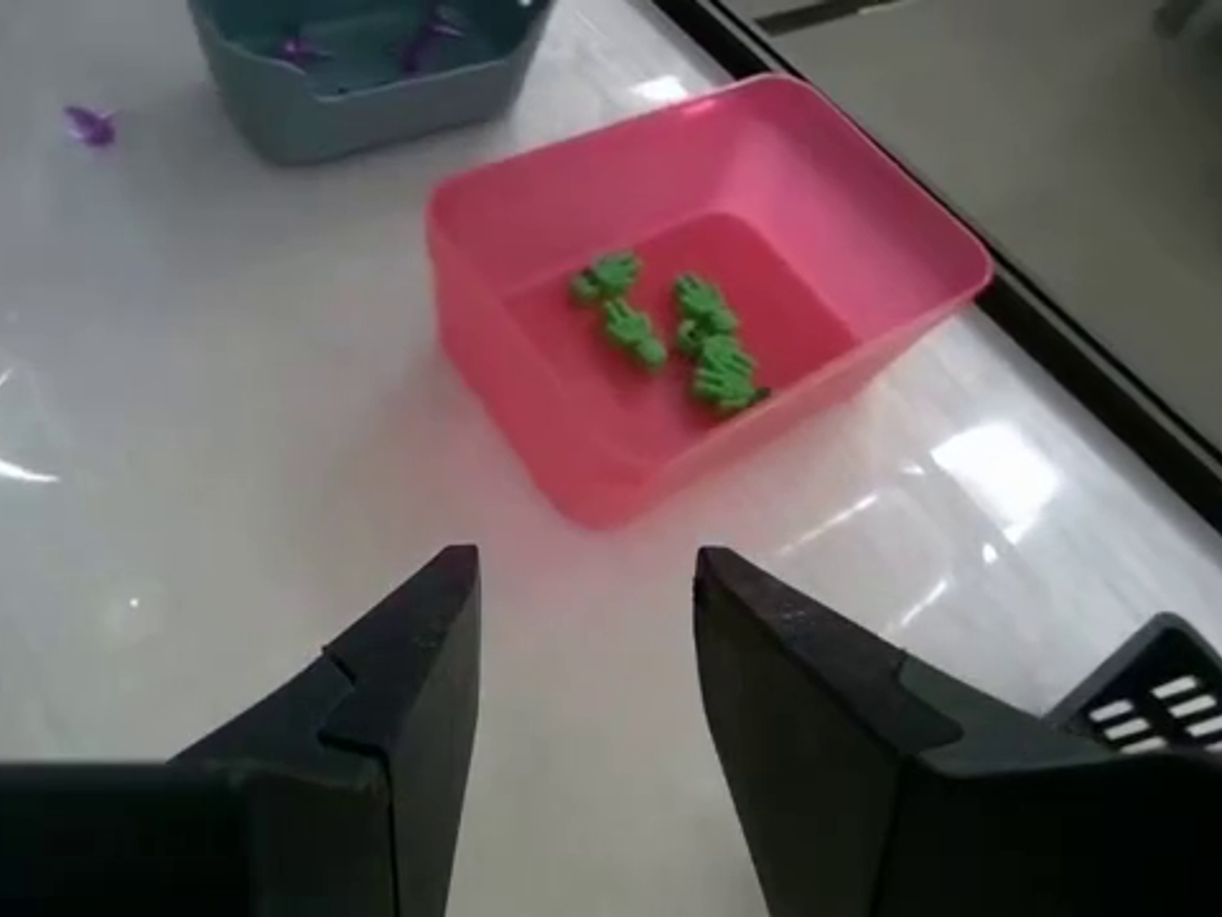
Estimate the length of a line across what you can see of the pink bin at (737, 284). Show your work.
True size ≈ 19.0 cm
Edge pixels: (472, 389), (885, 153)
Apparent size = √((885 − 472)² + (389 − 153)²) = 476 px
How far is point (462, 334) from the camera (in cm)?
30.2
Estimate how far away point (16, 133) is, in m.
0.35
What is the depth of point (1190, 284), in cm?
174.9
